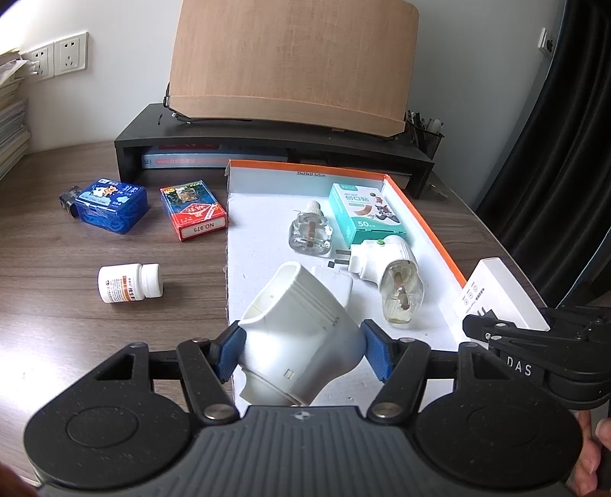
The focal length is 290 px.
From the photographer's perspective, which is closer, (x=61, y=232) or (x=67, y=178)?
(x=61, y=232)

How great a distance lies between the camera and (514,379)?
0.205 ft

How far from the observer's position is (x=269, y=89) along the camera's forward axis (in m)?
0.364

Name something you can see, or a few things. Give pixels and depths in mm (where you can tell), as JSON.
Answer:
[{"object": "pill bottle", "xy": [130, 283], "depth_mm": 204}, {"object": "black desk riser", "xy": [267, 142], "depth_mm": 349}, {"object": "white plastic plug-in housing", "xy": [302, 325], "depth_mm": 111}, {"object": "red card box", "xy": [193, 212], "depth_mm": 299}, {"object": "orange-rimmed white tray", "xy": [420, 214]}, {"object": "blue tin", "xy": [111, 207], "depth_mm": 259}]

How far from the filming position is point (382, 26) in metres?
0.337

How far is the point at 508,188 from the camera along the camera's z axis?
68.0 centimetres

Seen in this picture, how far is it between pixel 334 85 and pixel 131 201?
13.30 inches

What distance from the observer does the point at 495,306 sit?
0.171 m

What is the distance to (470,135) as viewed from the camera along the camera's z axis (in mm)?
639

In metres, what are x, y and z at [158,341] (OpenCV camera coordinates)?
(-0.118, 0.066, 0.204)

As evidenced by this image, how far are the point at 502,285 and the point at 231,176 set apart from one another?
326mm

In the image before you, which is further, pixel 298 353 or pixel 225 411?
pixel 298 353

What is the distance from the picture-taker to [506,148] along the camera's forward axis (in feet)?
2.226

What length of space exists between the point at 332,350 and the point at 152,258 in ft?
0.749

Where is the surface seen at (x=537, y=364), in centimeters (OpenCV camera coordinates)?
(13.2, 5.9, 11.2)

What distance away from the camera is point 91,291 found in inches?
8.57

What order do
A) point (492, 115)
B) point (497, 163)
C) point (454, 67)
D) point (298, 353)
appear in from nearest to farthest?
1. point (298, 353)
2. point (454, 67)
3. point (492, 115)
4. point (497, 163)

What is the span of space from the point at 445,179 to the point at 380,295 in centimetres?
62.9
